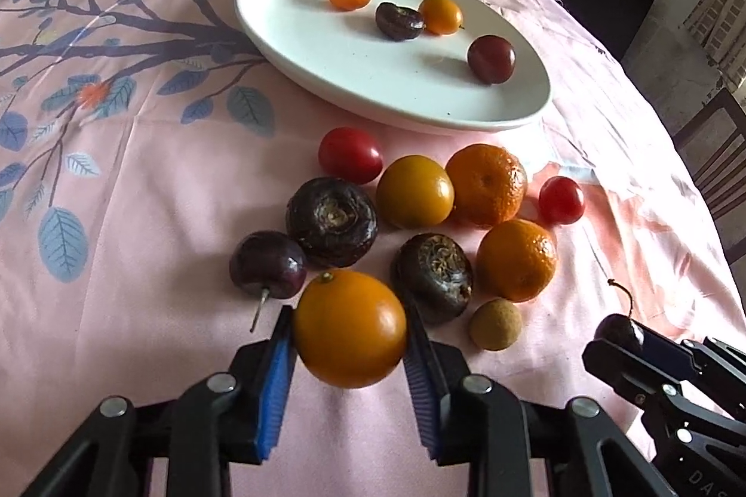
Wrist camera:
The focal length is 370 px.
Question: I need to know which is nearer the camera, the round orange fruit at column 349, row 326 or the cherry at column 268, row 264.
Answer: The round orange fruit.

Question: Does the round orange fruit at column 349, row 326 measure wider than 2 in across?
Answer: No.

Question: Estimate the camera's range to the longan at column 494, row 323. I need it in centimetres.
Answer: Approximately 14.7 cm.

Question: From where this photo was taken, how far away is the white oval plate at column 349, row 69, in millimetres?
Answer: Approximately 233 mm.

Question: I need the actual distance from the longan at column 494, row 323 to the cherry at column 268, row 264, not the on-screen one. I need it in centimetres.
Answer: Approximately 9.9 cm.

